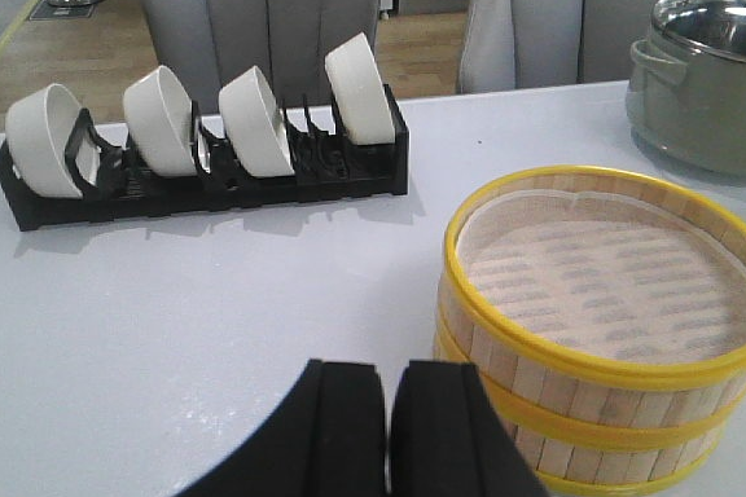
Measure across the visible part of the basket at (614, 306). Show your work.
Physical span: about 20.3 cm
Opposite edges: (444, 240), (736, 403)
Span in the image = sqrt((736 - 444)^2 + (403 - 240)^2) = 334 px
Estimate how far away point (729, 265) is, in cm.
45.6
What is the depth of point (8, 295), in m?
0.577
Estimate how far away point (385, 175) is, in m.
0.700
